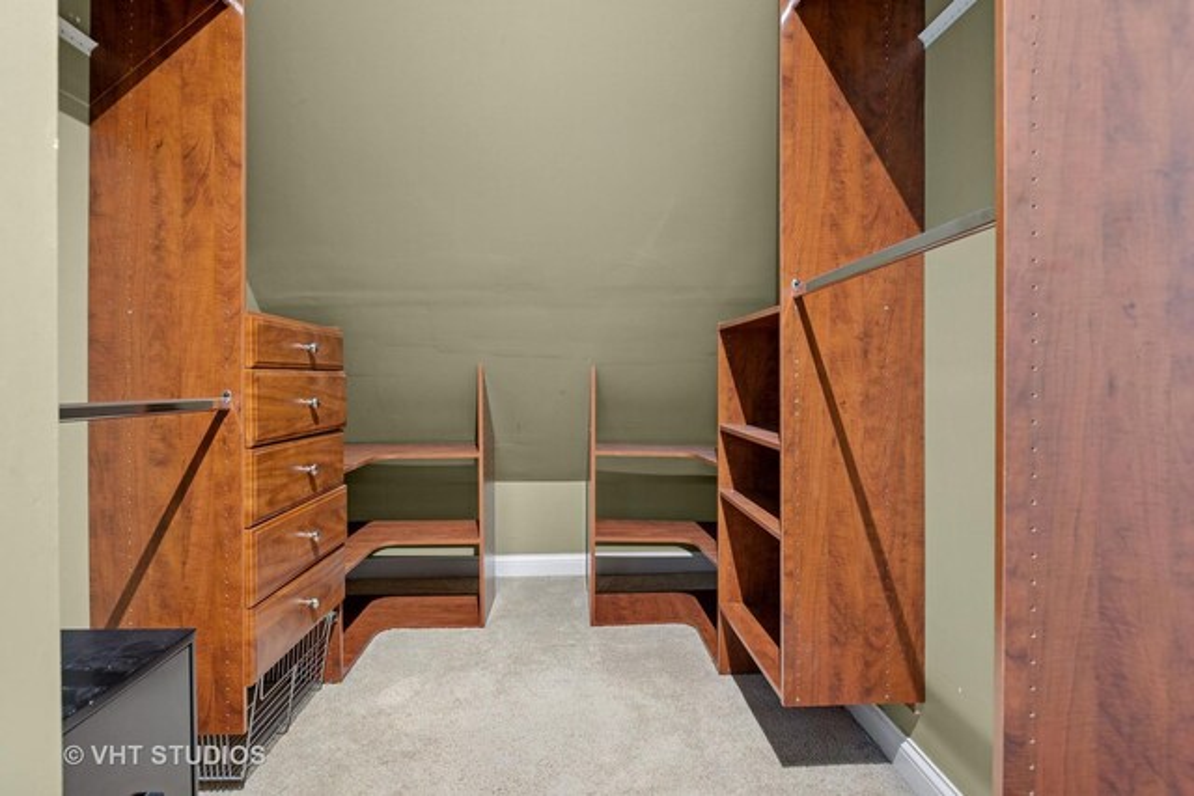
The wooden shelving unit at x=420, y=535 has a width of 0.6 m.
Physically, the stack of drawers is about 0.9 m in length.
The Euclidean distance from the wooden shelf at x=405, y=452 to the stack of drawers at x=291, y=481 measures 0.8 m.
